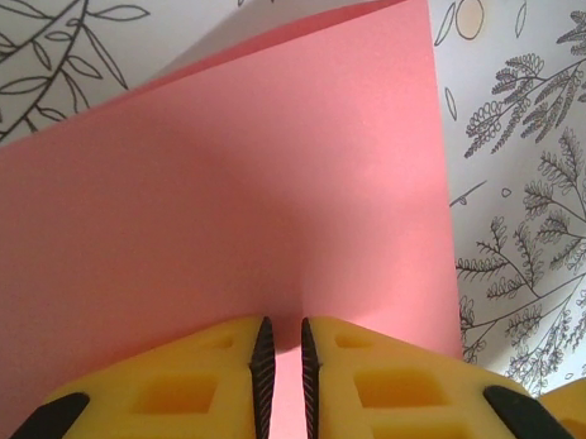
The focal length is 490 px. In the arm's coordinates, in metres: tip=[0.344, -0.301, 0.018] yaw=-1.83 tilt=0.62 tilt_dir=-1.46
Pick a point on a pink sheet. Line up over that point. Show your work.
Pink sheet: at (184, 208)
Spot straight below the gripper: (284, 336)
Error right in the picture ≈ -0.019 m
Error up in the picture ≈ 0.031 m
Picture right, in the arm's axes = (cos(yaw), sin(yaw)) = (cos(-1.83), sin(-1.83)) = (-0.256, -0.967)
Picture up, in the arm's axes = (-sin(yaw), cos(yaw)) = (0.967, -0.256)
Move = error right × picture right + error up × picture up = -0.019 × (-0.256, -0.967) + 0.031 × (0.967, -0.256) = (0.035, 0.010) m
Target = tip + move = (0.344, -0.301) + (0.035, 0.010) = (0.379, -0.291) m
Length of the move = √(0.035² + 0.010²) = 0.036 m
Lined up already (within 0.02 m)? 0.036 ≥ 0.02, so no
